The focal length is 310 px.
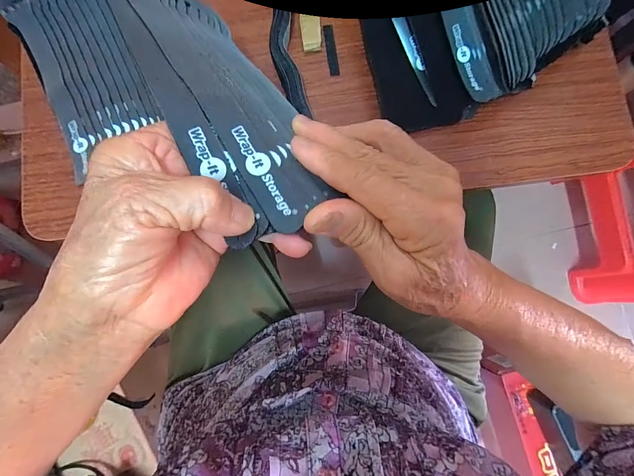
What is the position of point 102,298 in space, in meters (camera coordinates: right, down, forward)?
(-0.086, 0.024, 0.123)

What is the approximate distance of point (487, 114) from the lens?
0.970 feet

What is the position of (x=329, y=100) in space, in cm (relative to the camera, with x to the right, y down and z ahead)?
(1.2, -13.4, 30.1)

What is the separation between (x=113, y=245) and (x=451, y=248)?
5.71 inches

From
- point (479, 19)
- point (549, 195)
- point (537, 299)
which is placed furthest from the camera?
point (549, 195)

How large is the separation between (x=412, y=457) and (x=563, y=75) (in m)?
0.363

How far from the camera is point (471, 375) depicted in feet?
1.232

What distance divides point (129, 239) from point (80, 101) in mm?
227

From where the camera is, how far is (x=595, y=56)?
30.2cm

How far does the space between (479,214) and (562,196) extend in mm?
637

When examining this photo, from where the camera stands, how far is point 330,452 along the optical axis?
19.8cm

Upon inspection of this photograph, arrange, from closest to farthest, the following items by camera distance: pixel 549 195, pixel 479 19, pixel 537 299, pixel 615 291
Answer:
pixel 537 299 → pixel 479 19 → pixel 615 291 → pixel 549 195

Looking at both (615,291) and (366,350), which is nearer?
(366,350)

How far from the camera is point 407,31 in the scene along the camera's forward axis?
10.84 inches

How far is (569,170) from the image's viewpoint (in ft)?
0.962

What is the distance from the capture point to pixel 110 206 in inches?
4.67

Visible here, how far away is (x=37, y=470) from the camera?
0.176m

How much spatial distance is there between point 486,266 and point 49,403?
247 mm

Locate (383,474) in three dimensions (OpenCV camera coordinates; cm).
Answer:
(4.0, 14.3, 18.6)

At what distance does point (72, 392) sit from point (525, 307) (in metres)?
0.255

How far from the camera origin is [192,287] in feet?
0.510

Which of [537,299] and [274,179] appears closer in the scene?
[274,179]

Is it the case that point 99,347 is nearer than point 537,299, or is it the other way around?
point 99,347
